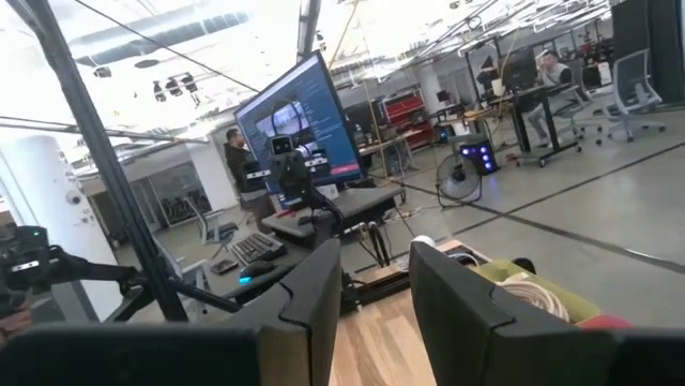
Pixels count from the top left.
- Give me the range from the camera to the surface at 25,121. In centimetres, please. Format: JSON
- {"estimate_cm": 327.0}
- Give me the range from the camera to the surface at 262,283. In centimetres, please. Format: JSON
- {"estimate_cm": 110.8}
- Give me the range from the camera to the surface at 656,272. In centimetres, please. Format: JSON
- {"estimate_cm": 192.2}
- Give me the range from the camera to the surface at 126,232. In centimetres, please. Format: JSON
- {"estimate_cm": 73.7}
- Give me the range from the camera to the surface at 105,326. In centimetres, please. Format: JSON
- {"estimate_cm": 3.6}
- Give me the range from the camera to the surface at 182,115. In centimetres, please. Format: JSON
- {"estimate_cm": 449.8}
